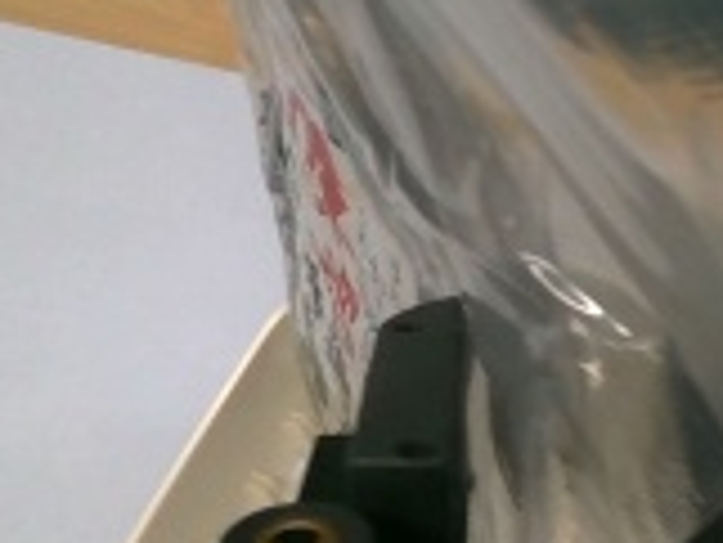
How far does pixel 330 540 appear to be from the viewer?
0.070 metres

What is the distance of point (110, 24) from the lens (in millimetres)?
535

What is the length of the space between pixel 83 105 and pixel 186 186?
80 millimetres

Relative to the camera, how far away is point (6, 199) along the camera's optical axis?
45.4 cm

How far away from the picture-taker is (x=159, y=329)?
15.50 inches

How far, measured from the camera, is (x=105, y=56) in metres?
0.502

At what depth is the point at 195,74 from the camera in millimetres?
483

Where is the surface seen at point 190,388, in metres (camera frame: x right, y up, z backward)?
(-0.062, -0.044, -0.374)

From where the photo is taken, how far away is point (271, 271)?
1.319 ft

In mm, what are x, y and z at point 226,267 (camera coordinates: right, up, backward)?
(-53, 1, -407)

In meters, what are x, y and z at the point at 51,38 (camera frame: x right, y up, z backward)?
(-0.153, 0.117, -0.517)

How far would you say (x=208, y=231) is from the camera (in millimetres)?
420

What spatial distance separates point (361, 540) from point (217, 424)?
24.1 centimetres

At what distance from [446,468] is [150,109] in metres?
0.421

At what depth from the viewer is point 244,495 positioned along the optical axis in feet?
1.051
